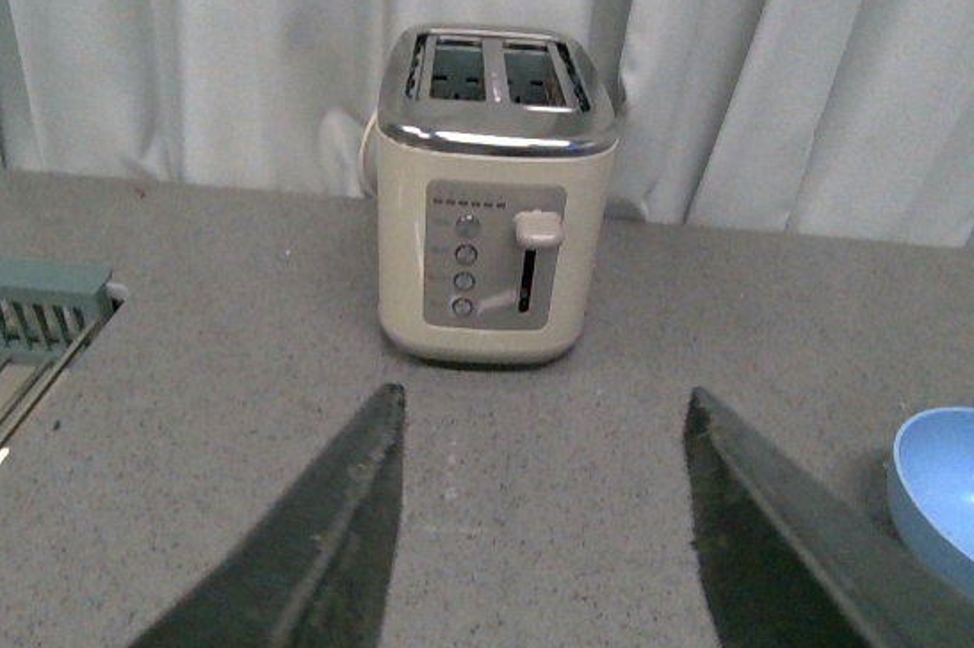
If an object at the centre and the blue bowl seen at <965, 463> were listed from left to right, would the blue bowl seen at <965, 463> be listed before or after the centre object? after
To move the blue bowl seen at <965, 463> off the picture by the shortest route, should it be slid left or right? right
